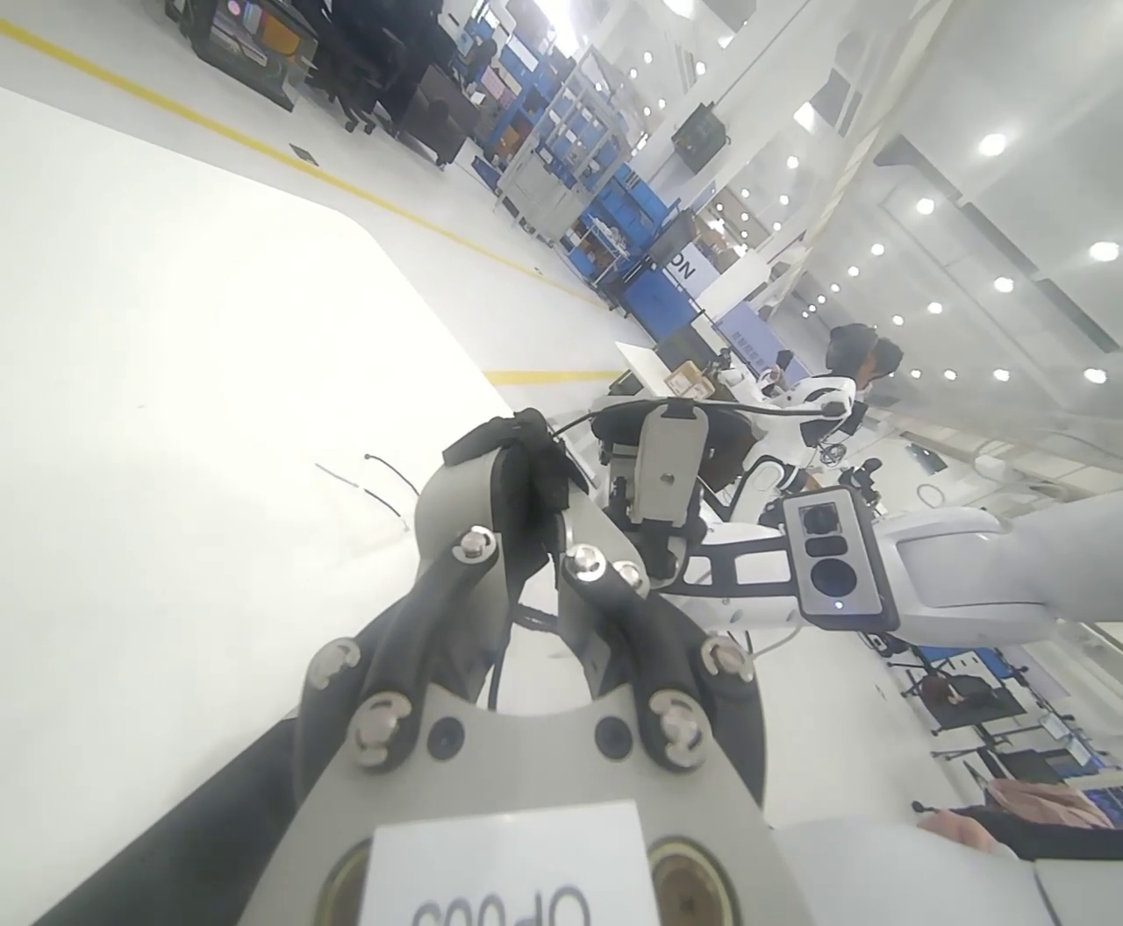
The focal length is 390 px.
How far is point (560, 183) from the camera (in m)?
4.494
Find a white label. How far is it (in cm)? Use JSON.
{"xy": [563, 866], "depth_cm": 4.7}
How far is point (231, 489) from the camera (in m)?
0.281
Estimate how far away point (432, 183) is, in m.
3.459
